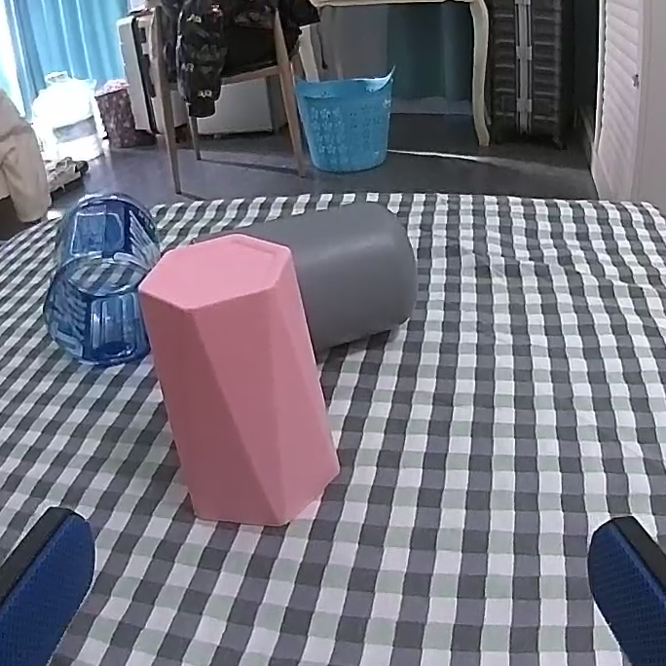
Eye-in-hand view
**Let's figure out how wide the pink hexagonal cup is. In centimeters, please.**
5.4 centimetres or so.

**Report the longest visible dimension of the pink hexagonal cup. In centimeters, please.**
close to 10.8 centimetres

